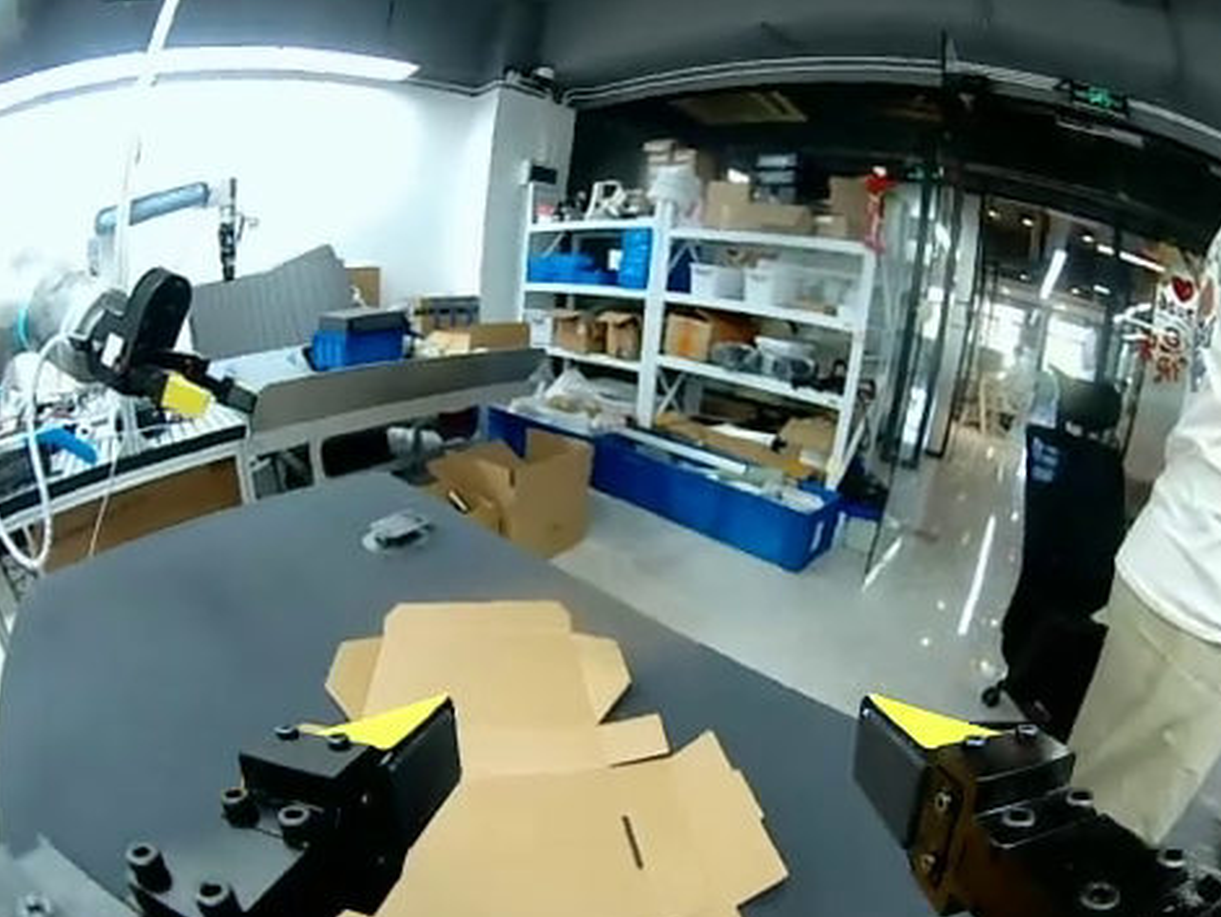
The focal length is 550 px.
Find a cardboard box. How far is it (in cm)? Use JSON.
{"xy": [539, 489], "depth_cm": 202.8}
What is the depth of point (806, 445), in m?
2.596
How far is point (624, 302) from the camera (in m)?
3.196
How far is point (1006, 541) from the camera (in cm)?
281.1
